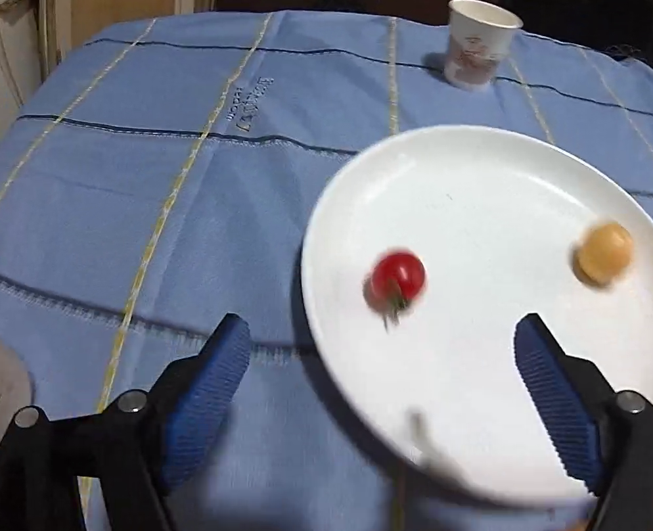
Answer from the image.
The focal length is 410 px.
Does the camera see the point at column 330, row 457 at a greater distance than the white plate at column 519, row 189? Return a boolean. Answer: False
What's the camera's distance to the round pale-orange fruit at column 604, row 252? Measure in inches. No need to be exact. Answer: Approximately 8 in.
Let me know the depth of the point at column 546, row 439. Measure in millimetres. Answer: Approximately 174 mm.
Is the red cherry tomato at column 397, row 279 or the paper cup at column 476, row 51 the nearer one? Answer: The red cherry tomato.
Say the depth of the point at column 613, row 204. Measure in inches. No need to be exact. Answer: Approximately 10 in.
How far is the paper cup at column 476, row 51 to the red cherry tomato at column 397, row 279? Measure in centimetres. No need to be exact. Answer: Approximately 27 cm.
